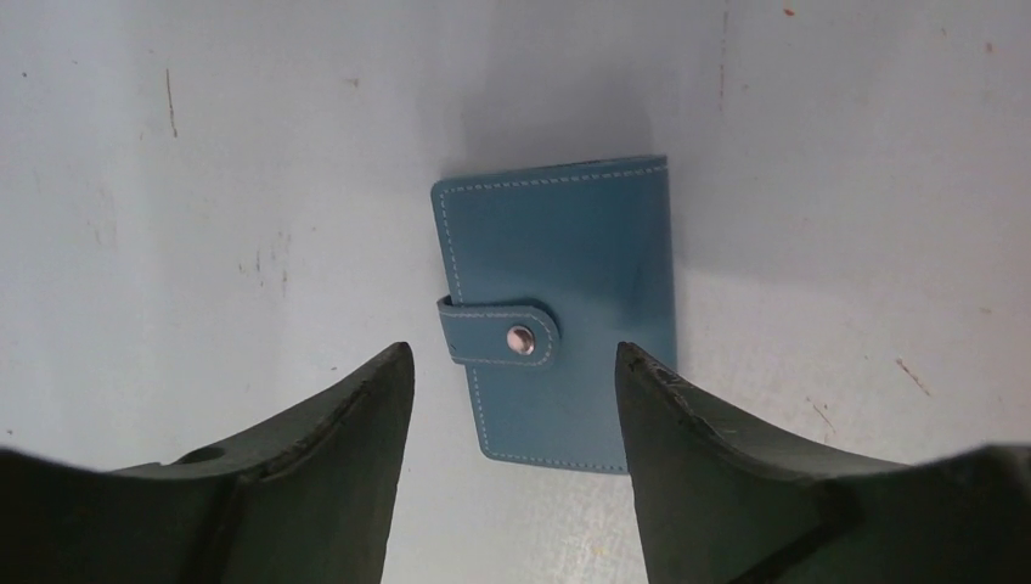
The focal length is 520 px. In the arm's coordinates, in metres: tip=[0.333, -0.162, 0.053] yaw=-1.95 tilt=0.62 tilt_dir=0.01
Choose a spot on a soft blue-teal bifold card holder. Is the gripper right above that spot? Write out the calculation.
Soft blue-teal bifold card holder: pixel (556, 248)
Where the gripper would land: (531, 328)
Error right in the image ≈ 0.008 m
Error up in the image ≈ 0.027 m
Image right, in the arm's axes = (cos(yaw), sin(yaw)) = (cos(-1.95), sin(-1.95)) = (-0.370, -0.929)
Image up, in the arm's axes = (-sin(yaw), cos(yaw)) = (0.929, -0.370)
Move = error right * image right + error up * image up = 0.008 * (-0.370, -0.929) + 0.027 * (0.929, -0.370) = (0.022, -0.017) m
Target = tip + move = (0.333, -0.162) + (0.022, -0.017) = (0.355, -0.179) m
Distance to move = sqrt(0.022^2 + (-0.017)^2) = 0.028 m
Lined up (within 0.02 m)? 0.028 >= 0.02, so no
